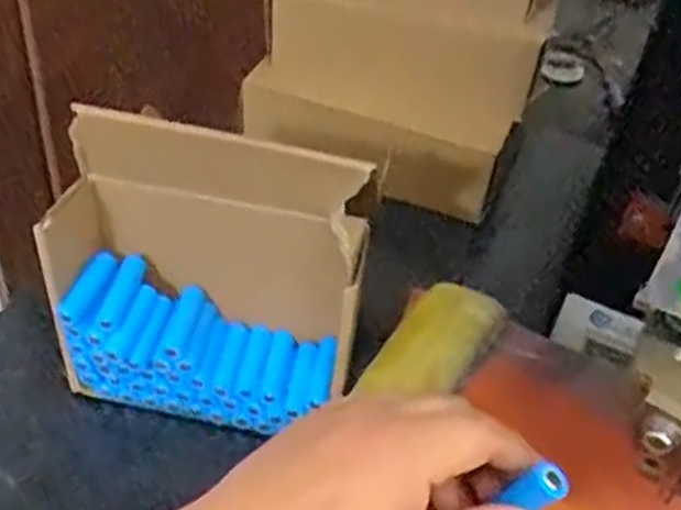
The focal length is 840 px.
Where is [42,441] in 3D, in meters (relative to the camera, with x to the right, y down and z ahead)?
(-0.187, 0.117, 0.523)

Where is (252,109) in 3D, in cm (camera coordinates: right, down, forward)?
(-6.9, -11.4, 65.7)

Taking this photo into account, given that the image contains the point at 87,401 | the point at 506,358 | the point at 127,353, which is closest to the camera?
the point at 506,358

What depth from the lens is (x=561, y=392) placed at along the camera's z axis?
1.323 feet

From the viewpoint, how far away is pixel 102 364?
487 millimetres

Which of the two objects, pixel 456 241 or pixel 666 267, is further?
pixel 456 241

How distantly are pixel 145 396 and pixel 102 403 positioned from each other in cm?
4.5

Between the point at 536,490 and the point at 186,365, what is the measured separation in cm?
23.2

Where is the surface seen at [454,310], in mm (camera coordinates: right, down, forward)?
(58, 28, 430)

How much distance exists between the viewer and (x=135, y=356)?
0.47 meters

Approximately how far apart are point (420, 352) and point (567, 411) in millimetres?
73

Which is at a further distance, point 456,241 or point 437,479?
point 456,241

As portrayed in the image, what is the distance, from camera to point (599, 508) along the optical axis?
0.36 meters

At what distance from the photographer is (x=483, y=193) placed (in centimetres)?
64.1

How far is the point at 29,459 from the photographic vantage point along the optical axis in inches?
20.64

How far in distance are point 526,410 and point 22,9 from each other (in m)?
0.57

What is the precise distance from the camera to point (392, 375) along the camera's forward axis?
0.41 metres

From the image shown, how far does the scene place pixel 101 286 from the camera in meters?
0.47

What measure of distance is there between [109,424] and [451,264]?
0.938 feet

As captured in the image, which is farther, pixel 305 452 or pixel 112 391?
pixel 112 391

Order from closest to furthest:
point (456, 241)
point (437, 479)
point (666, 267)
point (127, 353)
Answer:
1. point (666, 267)
2. point (437, 479)
3. point (127, 353)
4. point (456, 241)

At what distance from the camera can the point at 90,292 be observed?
1.540 feet

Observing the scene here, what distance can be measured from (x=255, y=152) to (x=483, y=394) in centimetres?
16.2
